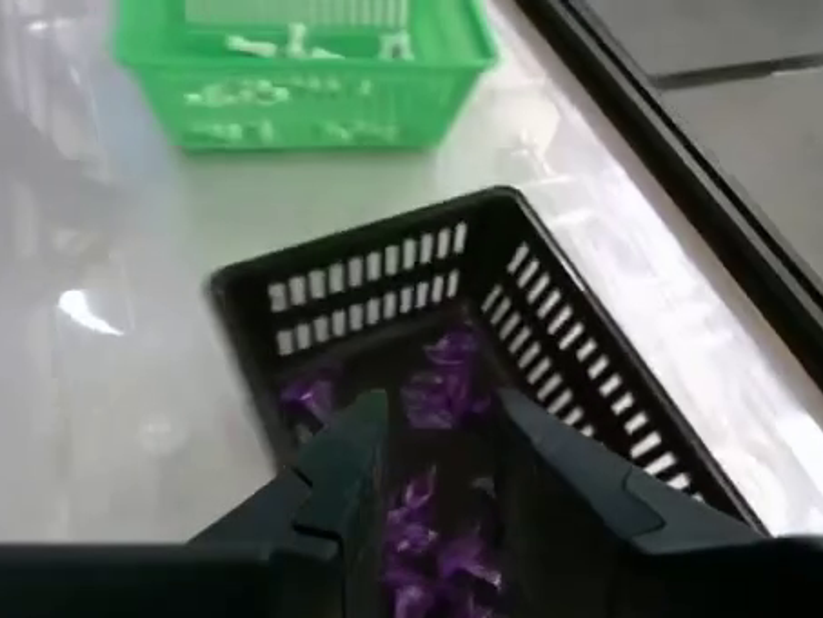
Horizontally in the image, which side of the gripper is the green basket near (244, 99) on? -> left
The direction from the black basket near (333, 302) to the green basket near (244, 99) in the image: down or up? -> up
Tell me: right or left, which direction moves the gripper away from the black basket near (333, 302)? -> right
